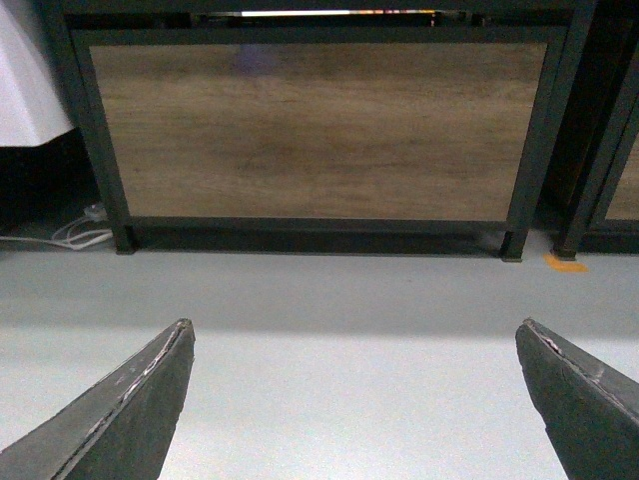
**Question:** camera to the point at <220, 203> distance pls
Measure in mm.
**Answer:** About 1002 mm

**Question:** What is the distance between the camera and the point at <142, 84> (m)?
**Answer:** About 0.855 m

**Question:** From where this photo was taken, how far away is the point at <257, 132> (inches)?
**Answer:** About 35.4 in

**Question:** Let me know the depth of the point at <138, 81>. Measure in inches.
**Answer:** About 33.5 in

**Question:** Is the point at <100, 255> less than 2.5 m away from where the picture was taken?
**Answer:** Yes

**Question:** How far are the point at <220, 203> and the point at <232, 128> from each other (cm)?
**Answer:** About 19.8 cm

